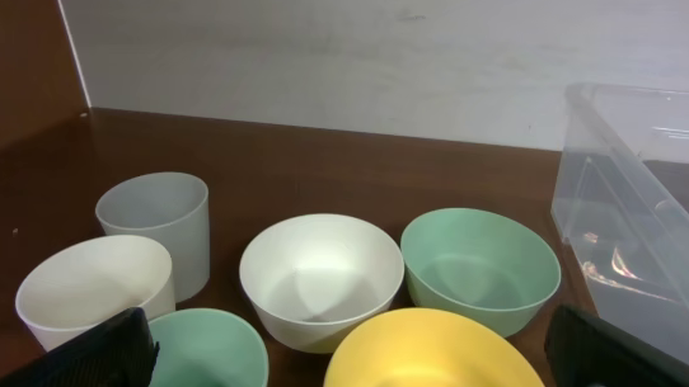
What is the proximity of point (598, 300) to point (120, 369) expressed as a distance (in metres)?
0.355

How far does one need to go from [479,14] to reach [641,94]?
219 millimetres

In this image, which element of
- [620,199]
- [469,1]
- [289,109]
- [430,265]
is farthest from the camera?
[289,109]

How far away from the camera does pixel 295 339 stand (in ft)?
0.892

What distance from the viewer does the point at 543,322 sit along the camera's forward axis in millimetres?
317

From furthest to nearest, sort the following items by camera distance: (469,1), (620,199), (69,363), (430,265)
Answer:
(469,1) → (430,265) → (620,199) → (69,363)

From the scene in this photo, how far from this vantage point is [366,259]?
0.346m

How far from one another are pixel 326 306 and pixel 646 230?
22.5cm

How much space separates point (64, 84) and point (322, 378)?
2.081 ft

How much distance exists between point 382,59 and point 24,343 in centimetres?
49.0

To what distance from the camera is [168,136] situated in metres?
0.604

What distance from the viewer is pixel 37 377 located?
0.214 feet

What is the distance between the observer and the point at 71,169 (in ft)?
1.678

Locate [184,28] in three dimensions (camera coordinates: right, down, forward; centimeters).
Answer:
(-23.4, -24.2, 60.2)

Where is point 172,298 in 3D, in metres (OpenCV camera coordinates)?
(-0.100, 0.061, 0.243)

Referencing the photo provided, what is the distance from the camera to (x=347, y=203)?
45.9 cm

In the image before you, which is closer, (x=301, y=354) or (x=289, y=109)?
(x=301, y=354)

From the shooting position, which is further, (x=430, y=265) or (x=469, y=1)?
(x=469, y=1)

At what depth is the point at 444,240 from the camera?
372mm

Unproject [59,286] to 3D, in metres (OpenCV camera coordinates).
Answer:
(-0.168, 0.055, 0.247)

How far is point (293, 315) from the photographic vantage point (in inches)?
12.49

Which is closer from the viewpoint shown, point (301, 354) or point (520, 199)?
point (301, 354)

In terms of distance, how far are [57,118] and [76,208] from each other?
0.287 m
